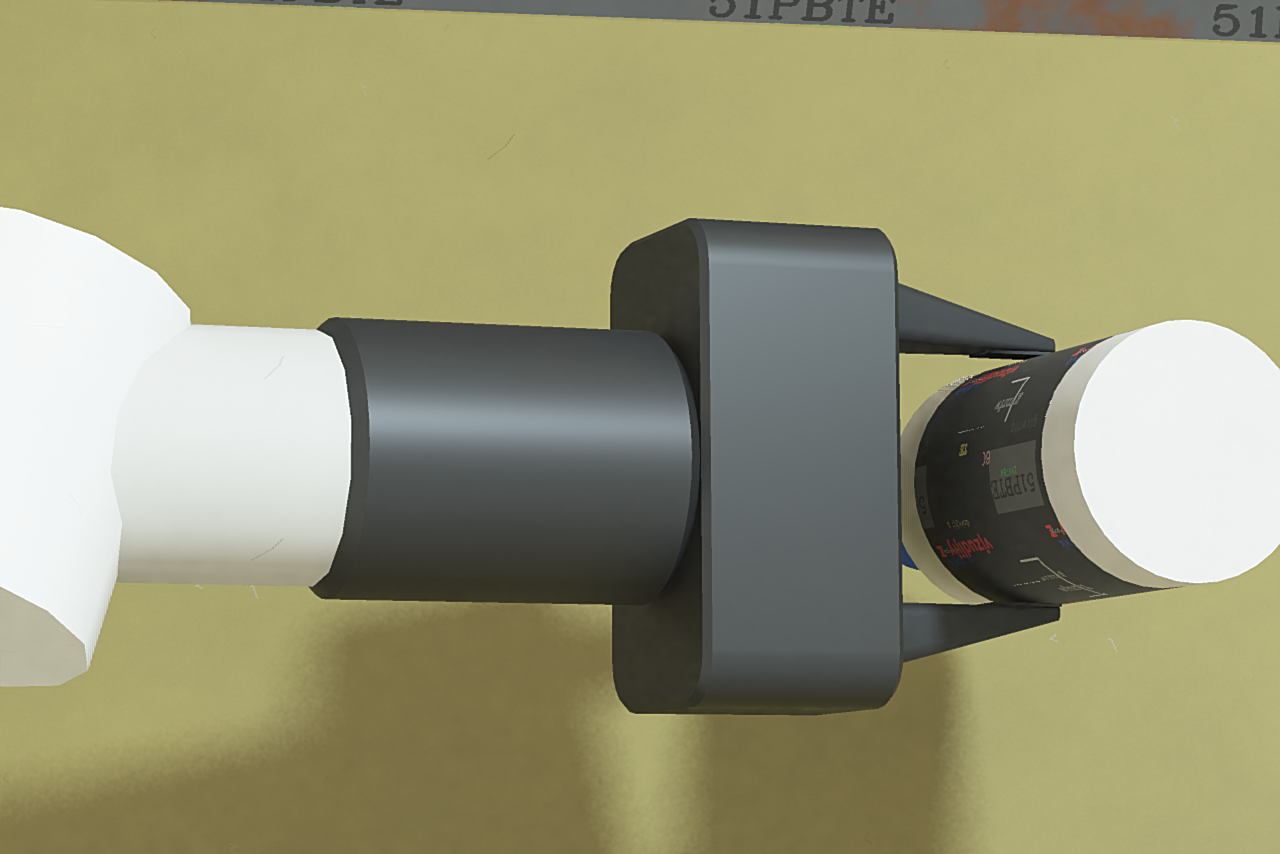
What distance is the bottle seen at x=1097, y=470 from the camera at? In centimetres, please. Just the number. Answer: 82.4
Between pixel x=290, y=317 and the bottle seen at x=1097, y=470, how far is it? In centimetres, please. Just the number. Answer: 29.4
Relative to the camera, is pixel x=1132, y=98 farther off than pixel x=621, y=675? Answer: yes
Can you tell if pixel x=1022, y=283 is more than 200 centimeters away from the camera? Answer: no
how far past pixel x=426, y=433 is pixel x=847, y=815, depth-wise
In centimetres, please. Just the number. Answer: 15.9
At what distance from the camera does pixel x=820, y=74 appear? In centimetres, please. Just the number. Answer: 106.2
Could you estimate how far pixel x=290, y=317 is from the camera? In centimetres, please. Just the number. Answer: 105.0
